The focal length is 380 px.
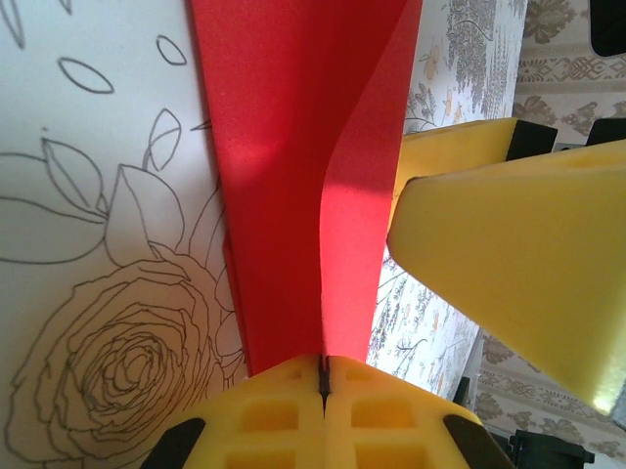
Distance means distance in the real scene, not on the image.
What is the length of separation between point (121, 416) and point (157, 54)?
0.062 m

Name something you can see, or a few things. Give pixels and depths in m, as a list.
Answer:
- paper [294,176]: 0.089 m

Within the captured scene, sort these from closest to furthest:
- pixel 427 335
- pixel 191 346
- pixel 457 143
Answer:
pixel 191 346
pixel 457 143
pixel 427 335

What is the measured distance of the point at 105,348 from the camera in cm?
6.1

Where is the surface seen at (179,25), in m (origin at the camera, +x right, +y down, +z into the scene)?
(-0.023, -0.035, 0.064)

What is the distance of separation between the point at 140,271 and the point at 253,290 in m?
0.029

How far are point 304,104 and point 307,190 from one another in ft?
0.065

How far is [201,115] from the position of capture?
71 millimetres

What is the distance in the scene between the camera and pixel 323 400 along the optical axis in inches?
2.70

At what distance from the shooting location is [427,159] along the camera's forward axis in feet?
0.401

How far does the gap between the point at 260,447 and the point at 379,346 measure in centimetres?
13.4

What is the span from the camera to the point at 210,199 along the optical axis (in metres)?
0.076

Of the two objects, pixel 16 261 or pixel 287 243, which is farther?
pixel 287 243

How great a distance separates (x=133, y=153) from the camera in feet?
0.198

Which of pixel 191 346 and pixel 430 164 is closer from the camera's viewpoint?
pixel 191 346

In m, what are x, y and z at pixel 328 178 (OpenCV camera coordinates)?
(0.003, -0.014, 0.097)

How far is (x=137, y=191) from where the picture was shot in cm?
6.2

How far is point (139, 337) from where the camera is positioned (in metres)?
0.067
